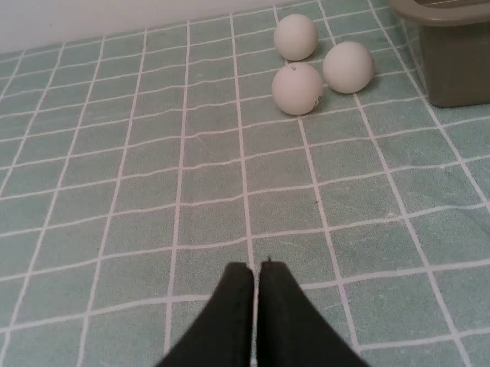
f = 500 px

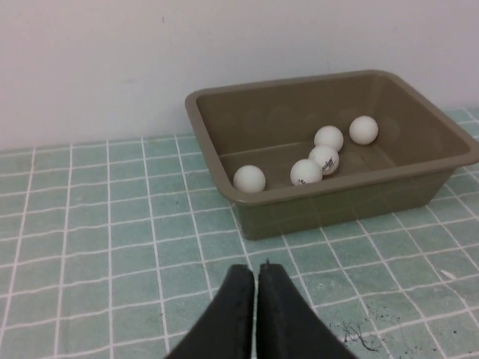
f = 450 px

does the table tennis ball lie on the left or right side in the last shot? Right
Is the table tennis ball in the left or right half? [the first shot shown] Right
